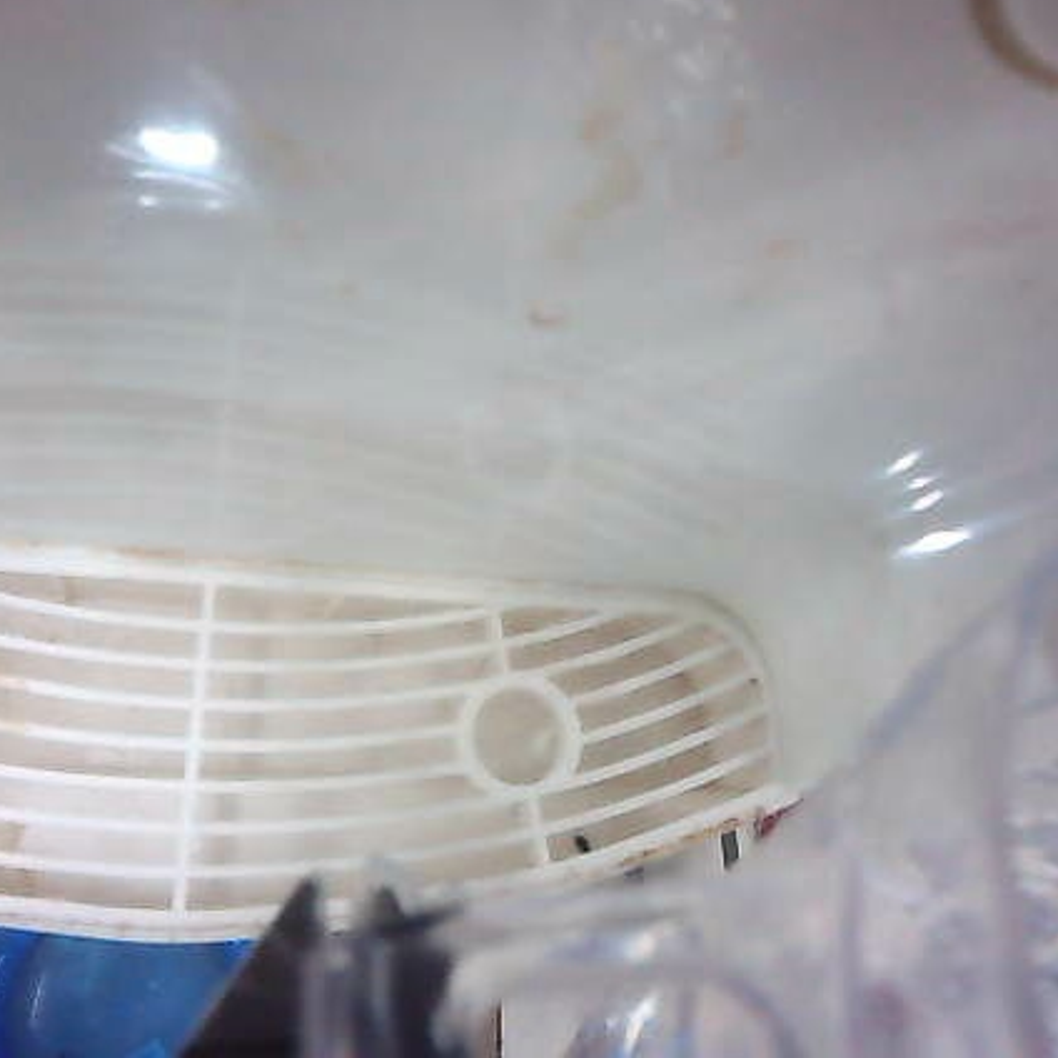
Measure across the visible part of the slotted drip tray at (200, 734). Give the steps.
True size: about 6.4 cm
Opposite edges: (180, 936), (205, 565)
Size in the image = sqrt((205 - 180)^2 + (936 - 565)^2) = 372 px
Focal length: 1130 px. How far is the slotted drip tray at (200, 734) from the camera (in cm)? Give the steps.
Distance = focal length * true size / size in the image = 1130 * 6.4 / 372 = 19.4 cm
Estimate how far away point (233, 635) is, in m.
0.209
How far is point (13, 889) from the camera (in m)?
0.190
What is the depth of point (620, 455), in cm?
15.4
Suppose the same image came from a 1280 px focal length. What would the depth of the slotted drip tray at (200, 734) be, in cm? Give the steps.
Distance = focal length * true size / size in the image = 1280 * 6.4 / 372 = 22.0 cm
